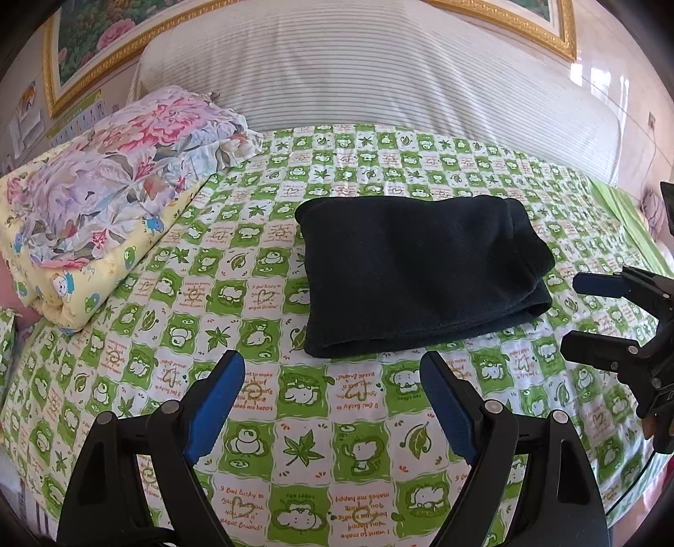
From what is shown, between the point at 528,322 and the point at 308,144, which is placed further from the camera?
the point at 308,144

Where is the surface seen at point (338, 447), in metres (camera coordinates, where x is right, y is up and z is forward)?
(0.005, -0.114, 0.153)

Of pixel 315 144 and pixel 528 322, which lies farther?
pixel 315 144

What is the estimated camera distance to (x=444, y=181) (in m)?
0.40

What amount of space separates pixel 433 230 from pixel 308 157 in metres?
0.30

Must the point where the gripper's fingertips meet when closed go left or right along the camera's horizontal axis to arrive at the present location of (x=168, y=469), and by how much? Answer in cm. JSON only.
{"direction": "left", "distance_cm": 4.1}

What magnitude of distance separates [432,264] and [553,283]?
0.22 metres

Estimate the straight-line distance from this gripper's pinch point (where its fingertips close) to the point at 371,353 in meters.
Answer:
0.09

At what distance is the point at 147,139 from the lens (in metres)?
0.26

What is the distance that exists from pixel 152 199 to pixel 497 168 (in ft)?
2.01

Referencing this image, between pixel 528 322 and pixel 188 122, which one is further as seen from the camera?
pixel 188 122

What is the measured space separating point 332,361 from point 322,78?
1.697 ft

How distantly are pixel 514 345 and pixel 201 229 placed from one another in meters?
0.40

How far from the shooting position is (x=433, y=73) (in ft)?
1.23

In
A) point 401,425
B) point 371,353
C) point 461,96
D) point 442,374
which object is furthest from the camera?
point 461,96

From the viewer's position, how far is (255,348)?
0.21 metres

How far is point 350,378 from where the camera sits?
0.633 ft

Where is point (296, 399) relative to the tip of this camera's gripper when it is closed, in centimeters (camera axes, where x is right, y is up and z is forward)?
(-2.6, -5.4, 4.9)

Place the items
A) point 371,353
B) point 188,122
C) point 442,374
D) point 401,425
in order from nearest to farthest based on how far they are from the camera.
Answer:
point 442,374 < point 401,425 < point 371,353 < point 188,122

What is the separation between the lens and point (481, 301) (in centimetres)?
19.3

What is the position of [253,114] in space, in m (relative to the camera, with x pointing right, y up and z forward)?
(-0.167, 0.357, 0.451)

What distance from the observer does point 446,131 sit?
1.493ft

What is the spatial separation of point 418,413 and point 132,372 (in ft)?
0.84

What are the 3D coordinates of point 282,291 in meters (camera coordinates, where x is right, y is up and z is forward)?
(-0.049, -0.010, 0.255)

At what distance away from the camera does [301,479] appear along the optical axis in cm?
13.5

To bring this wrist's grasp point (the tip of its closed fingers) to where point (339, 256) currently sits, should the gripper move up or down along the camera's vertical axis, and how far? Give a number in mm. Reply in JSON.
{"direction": "up", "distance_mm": 57}

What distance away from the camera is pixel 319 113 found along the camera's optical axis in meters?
0.46
